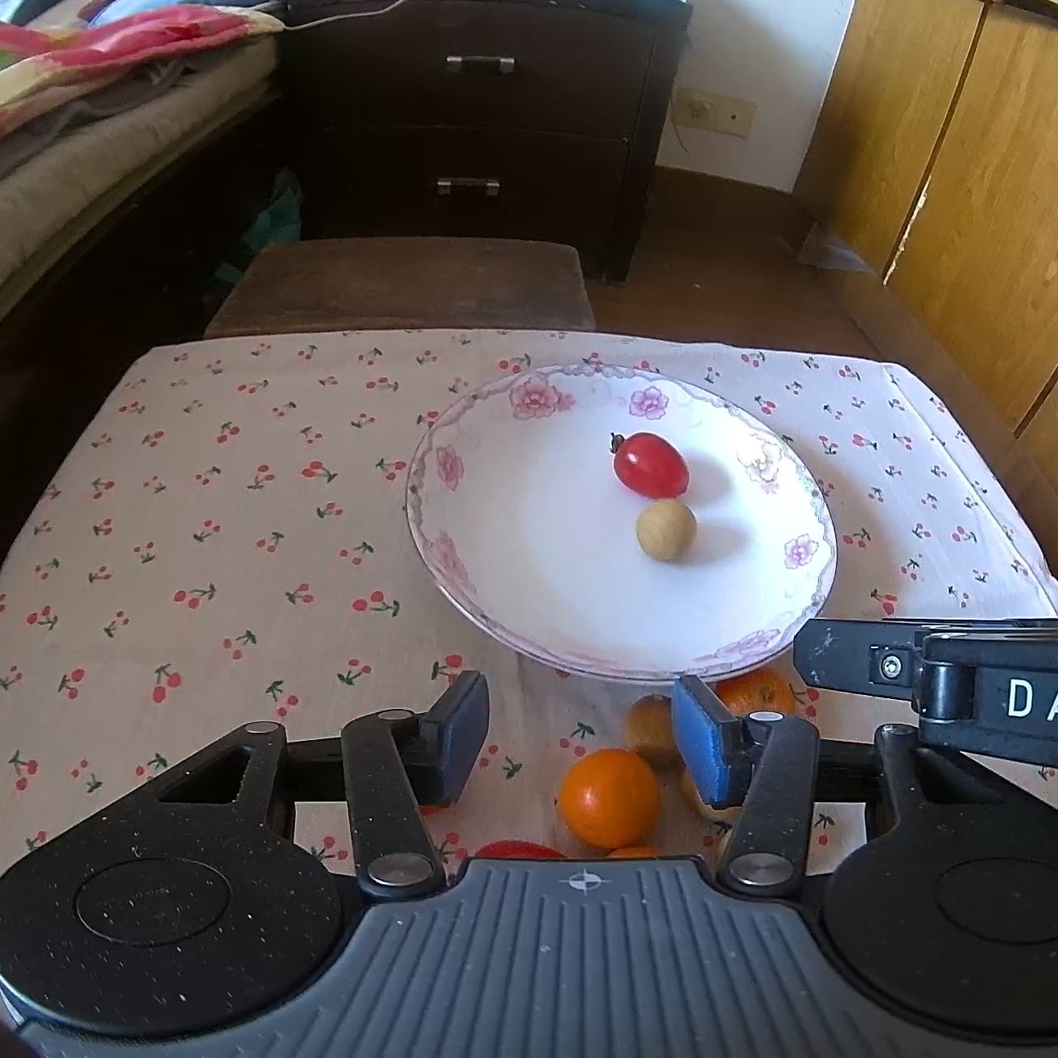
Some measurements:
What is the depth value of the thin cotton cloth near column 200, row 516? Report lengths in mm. 247 millimetres
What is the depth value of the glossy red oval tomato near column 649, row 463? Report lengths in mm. 276 millimetres
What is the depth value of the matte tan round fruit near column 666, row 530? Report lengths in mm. 252 millimetres
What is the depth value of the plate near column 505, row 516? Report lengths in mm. 268 millimetres
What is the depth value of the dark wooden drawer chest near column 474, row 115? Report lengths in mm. 693 millimetres
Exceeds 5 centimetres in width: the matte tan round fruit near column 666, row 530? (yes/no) no
